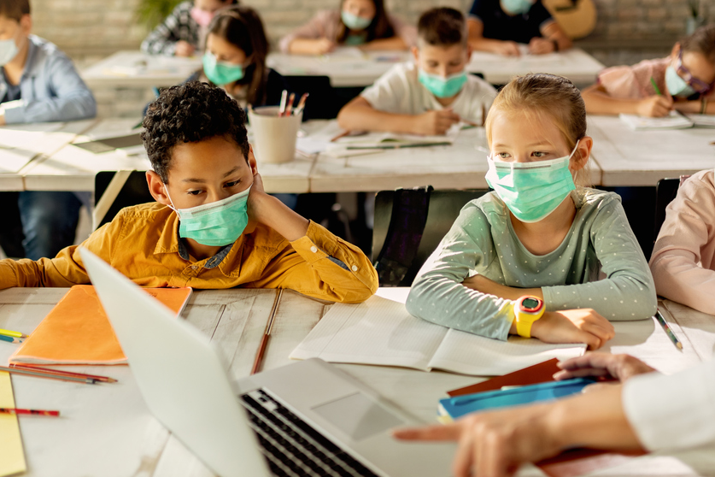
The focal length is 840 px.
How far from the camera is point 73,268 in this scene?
1620 mm

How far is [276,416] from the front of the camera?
3.54ft

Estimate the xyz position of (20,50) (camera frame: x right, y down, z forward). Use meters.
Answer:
(-1.25, -0.70, 3.11)

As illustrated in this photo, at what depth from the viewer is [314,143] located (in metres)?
2.65

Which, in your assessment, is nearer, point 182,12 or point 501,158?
point 501,158

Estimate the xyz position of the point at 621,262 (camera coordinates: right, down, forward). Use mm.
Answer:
(464, 41, 1467)

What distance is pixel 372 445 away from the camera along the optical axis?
1.02 m

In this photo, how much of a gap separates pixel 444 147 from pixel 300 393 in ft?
5.05

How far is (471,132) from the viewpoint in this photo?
273 centimetres

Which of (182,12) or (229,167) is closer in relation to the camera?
(229,167)

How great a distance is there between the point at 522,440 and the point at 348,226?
228 centimetres

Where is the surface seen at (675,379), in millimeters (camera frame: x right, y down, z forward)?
(315, 139, 829)

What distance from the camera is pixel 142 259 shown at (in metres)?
1.61

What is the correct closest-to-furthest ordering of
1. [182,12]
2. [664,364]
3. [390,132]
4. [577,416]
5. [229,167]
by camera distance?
[577,416] → [664,364] → [229,167] → [390,132] → [182,12]

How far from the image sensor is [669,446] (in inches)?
32.2

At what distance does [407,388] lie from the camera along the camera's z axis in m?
1.17

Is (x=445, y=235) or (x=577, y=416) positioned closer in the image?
(x=577, y=416)

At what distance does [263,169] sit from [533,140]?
3.26 feet

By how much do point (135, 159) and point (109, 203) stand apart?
52 cm

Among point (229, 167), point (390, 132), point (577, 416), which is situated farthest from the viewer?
point (390, 132)

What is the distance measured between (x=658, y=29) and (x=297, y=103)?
3.78 meters

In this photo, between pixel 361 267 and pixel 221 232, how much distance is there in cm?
26

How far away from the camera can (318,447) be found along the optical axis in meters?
1.01
